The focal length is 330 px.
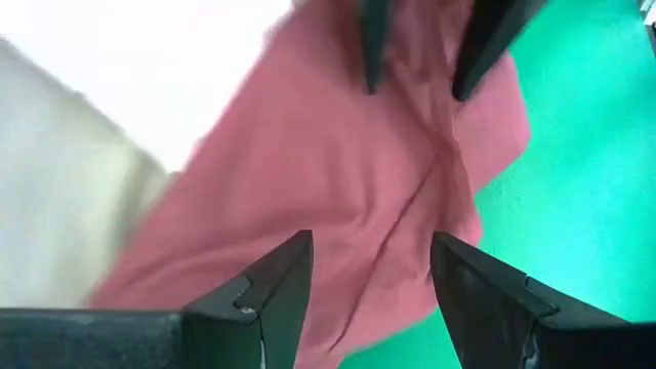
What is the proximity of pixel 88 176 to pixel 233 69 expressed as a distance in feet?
0.247

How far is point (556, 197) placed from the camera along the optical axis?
21.7cm

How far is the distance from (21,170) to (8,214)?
0.058ft

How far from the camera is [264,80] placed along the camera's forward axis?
6.03 inches

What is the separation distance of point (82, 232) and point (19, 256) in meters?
0.019

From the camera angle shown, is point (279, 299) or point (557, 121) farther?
point (557, 121)

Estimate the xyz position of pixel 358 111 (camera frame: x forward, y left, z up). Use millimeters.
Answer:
(156, -13, 36)

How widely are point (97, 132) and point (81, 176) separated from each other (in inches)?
0.79

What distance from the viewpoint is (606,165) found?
23.7cm

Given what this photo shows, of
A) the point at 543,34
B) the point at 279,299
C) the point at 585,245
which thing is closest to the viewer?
the point at 279,299

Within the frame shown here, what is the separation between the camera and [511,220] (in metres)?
0.203

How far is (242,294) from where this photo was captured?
0.064 m

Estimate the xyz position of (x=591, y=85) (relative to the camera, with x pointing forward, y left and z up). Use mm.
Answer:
(270, -215, 84)

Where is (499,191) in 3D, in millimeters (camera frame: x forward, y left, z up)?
(210, -107, -2)

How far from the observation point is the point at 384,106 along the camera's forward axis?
0.516 feet

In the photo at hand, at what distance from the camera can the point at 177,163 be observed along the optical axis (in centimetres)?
14.0

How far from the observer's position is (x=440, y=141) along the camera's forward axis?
6.15 inches

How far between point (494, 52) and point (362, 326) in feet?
0.385

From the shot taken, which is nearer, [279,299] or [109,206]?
[279,299]

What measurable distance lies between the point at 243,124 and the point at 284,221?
0.153 ft

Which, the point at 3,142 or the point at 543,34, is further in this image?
the point at 543,34

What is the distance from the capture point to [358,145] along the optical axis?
0.507ft

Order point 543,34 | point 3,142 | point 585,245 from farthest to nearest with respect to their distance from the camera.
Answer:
point 543,34
point 585,245
point 3,142
